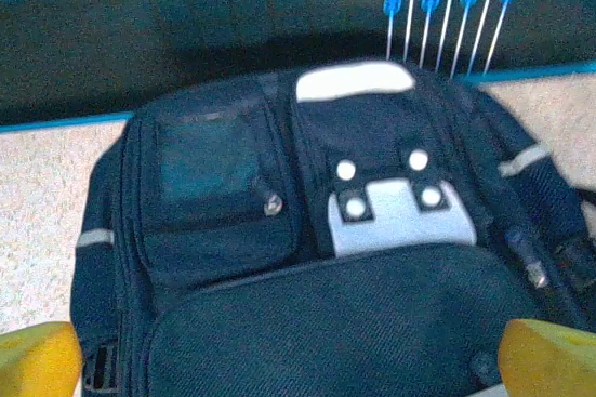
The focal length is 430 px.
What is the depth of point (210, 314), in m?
0.257
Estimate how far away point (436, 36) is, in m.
0.437
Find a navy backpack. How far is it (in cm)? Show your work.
Location: (314, 247)
Edges: (73, 278), (587, 229)
Apparent span = √((587 - 73)² + (278 - 229)²) = 516 px
True span ≈ 37.4 cm
Distance = focal length · true span / apparent span = 430 · 37.4 / 516 = 31.2 cm
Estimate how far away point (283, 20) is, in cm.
42.0
